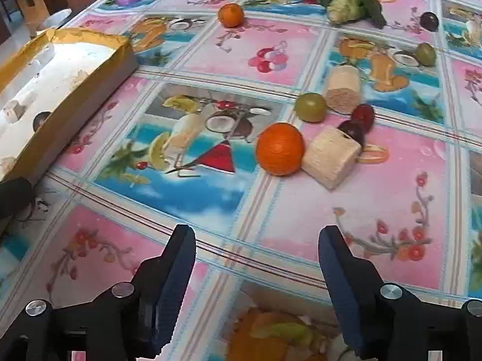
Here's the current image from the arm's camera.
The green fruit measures 2.7 cm across.
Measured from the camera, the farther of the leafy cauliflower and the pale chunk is the leafy cauliflower.
